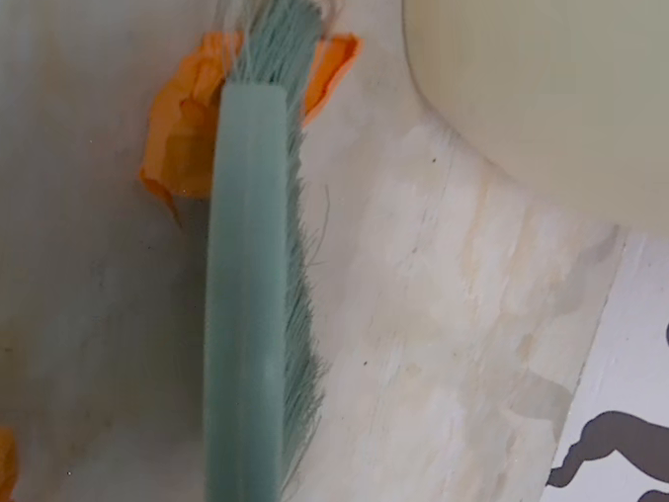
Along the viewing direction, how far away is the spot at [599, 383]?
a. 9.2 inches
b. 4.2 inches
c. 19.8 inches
c
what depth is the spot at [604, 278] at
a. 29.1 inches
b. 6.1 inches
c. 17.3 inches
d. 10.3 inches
c
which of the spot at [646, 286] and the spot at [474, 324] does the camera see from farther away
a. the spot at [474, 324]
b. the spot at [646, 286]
b
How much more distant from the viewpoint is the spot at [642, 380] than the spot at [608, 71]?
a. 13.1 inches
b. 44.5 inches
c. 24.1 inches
a
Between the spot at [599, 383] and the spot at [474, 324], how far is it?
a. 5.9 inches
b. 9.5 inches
b
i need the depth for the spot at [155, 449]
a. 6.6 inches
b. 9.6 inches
a
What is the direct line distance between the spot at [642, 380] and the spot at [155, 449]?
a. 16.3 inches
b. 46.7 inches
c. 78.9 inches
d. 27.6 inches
a
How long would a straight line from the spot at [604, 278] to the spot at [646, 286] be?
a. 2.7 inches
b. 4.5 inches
a
